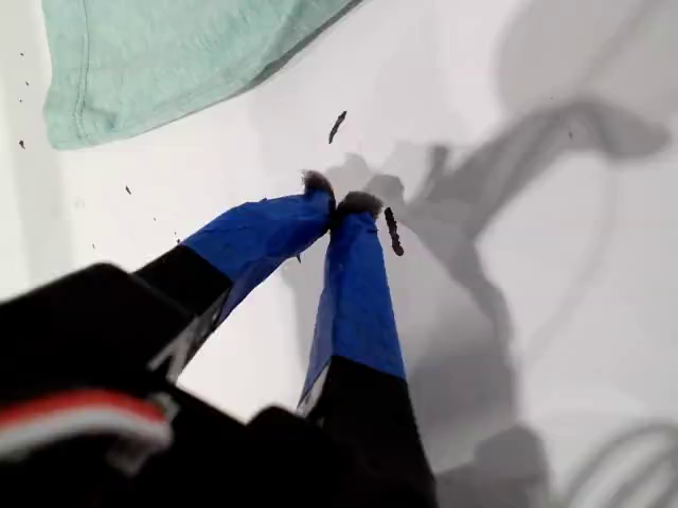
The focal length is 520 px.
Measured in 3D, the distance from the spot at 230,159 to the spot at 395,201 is 6.8 centimetres.
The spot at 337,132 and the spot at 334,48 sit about 2.7 centimetres from each other.
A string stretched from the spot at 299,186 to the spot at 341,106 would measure 3.2 centimetres.
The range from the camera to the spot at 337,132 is 17.4 centimetres.
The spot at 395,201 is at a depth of 17.0 centimetres.
